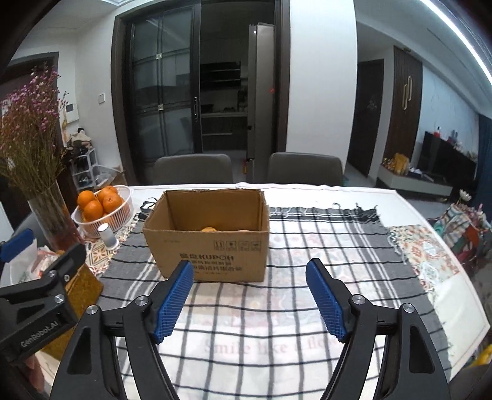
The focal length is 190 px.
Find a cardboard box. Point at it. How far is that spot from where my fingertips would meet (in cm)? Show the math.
Where the fingertips would meet: at (250, 264), depth ~ 12.9 cm
Cardboard box: at (226, 254), depth ~ 33.4 cm
Forward = object depth - fingertip depth = 33.4 - 12.9 = 20.5 cm
Right of the fingertips ~ -4.1 cm
Down from the fingertips ~ 4.1 cm
Straight-line distance = sqrt(forward**2 + right**2 + down**2) = sqrt(20.5**2 + (-4.1)**2 + 4.1**2) = 21.3 cm
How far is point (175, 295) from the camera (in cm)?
8.2
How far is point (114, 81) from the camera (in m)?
1.054
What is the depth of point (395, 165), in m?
2.021
